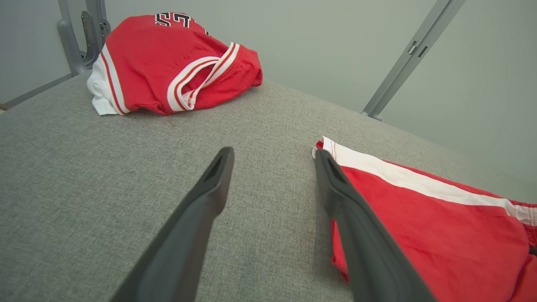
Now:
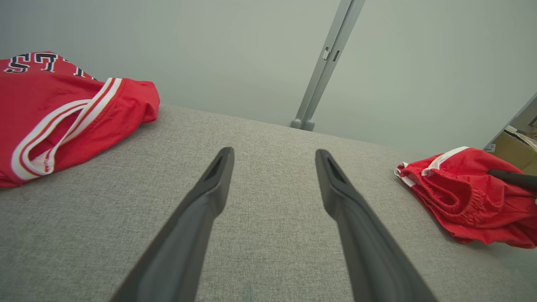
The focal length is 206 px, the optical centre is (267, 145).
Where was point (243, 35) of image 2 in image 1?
[331, 20]
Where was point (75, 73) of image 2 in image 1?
[205, 34]
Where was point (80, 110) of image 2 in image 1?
[213, 64]
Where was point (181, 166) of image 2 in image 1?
[282, 126]
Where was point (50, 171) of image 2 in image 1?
[192, 108]
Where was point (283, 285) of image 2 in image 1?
hidden
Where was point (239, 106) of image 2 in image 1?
[309, 91]
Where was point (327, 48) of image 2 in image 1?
[415, 43]
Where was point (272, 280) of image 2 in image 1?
hidden
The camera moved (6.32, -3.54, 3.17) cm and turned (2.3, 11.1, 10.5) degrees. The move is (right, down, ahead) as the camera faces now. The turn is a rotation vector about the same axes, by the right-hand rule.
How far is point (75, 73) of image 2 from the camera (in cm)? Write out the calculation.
In image 1: (205, 34)
Lens distortion: too large to triangulate
Depth by eye ≈ 23.7 cm
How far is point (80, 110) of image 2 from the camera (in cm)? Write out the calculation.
In image 1: (213, 64)
Lens distortion: too large to triangulate
Depth by eye ≈ 20.7 cm
